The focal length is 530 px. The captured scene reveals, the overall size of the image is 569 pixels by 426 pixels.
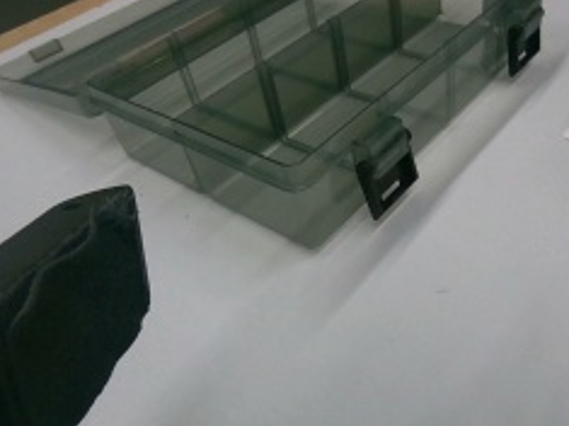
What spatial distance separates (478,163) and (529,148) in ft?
0.078

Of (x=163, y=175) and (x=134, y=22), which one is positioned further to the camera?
(x=134, y=22)

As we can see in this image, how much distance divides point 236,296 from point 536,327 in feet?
0.332

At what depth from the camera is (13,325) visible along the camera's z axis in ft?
0.217

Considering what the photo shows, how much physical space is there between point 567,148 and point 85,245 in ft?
0.654

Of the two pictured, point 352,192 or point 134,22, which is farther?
point 134,22

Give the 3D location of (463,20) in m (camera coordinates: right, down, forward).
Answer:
(0.107, -0.115, 0.305)

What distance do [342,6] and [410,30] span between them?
0.064 m

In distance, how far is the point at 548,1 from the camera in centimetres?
31.1

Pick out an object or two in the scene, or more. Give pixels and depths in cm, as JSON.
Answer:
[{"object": "box", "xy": [320, 76], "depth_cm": 25.8}]

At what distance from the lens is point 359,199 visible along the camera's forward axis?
200mm

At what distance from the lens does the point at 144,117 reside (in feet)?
0.717

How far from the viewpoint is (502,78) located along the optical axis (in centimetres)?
25.7

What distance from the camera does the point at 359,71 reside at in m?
0.277

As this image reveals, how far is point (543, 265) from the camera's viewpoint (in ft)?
0.556

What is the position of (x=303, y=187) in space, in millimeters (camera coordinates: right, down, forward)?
(7, -8, 172)

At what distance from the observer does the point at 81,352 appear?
7.8 centimetres

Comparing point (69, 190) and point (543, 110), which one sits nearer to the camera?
point (543, 110)
